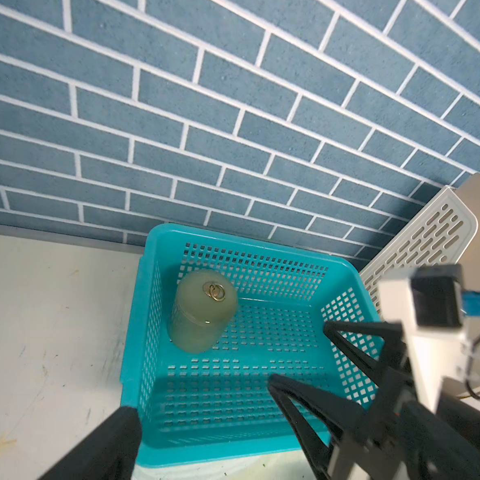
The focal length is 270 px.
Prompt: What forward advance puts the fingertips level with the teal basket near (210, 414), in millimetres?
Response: About 164 mm

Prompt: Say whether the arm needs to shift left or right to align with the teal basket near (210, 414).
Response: Left

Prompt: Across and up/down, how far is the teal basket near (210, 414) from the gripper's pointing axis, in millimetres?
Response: Left: 74 mm, down: 244 mm

